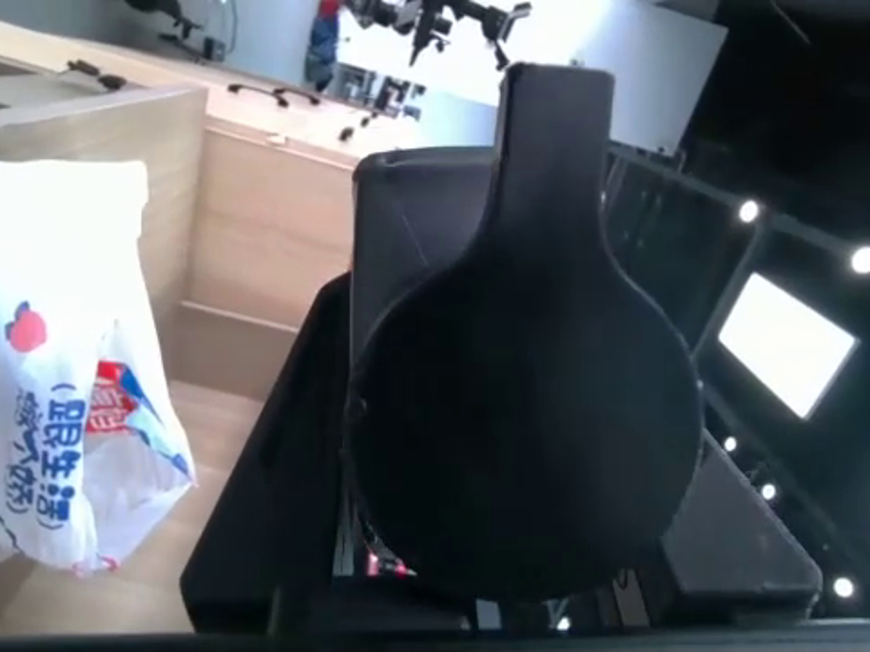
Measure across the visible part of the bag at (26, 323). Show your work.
True size ≈ 28.1 cm
Opposite edges: (1, 163), (65, 567)
Size in the image = √((65 − 1)² + (567 − 163)²) = 409 px
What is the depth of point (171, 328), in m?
0.925
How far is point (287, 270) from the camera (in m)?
0.925
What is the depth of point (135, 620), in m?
0.599
